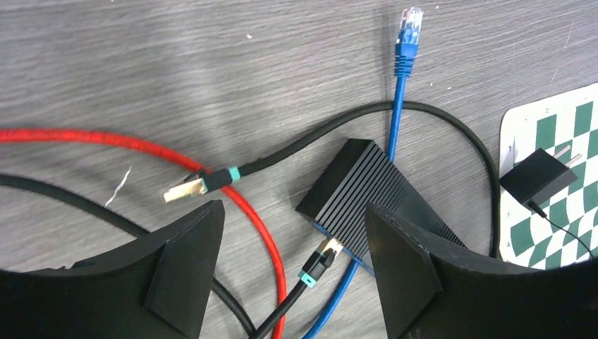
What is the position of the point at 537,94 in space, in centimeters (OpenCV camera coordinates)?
(24.7, -7.8, 31.3)

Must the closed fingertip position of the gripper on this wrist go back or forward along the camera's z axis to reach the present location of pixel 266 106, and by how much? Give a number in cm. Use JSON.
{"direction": "forward", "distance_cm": 4.3}

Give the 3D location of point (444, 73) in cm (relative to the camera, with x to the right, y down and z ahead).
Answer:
(12.1, -8.0, 25.2)

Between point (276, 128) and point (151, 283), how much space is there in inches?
5.28

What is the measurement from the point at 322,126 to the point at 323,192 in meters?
0.044

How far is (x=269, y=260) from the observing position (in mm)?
215

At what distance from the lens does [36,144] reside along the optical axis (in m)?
0.147

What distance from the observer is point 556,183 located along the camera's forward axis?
0.929ft

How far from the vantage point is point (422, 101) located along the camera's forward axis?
0.247m

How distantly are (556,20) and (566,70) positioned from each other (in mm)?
59

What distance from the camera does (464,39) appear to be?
10.01 inches

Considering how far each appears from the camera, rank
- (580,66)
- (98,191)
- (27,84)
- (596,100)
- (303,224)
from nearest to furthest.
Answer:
(27,84)
(98,191)
(303,224)
(580,66)
(596,100)

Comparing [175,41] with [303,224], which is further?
[303,224]

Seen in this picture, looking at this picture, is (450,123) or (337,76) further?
(450,123)

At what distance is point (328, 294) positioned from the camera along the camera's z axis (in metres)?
0.244

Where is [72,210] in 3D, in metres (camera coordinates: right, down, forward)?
(-0.119, 0.021, 0.159)

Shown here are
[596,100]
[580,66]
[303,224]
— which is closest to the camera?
[303,224]

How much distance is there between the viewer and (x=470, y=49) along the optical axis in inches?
10.20

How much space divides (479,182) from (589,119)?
0.645ft

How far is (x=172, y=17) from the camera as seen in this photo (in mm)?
161

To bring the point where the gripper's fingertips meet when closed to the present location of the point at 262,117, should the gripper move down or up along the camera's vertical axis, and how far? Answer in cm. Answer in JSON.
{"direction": "up", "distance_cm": 5.2}

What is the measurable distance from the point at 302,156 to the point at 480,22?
198mm

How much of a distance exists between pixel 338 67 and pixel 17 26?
0.170 m

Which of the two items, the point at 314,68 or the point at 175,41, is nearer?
the point at 175,41

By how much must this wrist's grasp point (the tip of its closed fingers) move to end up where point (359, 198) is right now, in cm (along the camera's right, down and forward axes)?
(4.3, 0.0, 5.1)

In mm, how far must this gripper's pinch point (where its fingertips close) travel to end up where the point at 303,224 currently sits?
75

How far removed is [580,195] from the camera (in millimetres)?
389
